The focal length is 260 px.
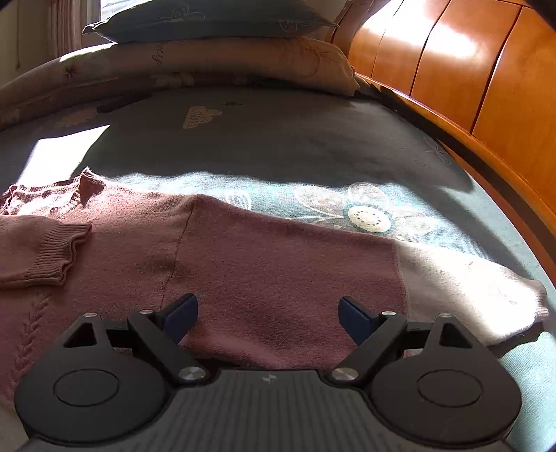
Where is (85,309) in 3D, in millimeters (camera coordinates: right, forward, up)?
(-131, 146, -51)

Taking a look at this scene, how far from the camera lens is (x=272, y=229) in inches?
8.96

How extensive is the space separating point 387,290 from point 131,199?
10.13 inches

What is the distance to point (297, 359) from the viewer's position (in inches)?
5.69

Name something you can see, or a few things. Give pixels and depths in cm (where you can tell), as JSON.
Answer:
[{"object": "cream cuff", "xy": [487, 296], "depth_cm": 18.6}, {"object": "sweater", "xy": [278, 264], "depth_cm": 20.1}, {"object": "wooden headboard", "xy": [468, 70]}]

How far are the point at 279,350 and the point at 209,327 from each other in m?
0.046

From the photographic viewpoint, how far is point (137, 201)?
241 mm

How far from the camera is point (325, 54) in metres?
0.637

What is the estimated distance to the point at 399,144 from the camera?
43.2 centimetres

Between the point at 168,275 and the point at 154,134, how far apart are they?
315mm

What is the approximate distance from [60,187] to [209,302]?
10.98 inches

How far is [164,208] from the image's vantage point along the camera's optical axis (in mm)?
232

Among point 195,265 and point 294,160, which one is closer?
point 195,265

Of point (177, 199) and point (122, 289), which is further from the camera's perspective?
point (177, 199)

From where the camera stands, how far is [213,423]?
0.041m

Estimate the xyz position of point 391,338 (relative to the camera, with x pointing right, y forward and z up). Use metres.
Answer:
(0.040, 0.073, -0.032)

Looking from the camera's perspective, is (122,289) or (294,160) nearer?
(122,289)

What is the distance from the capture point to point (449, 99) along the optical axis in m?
0.426
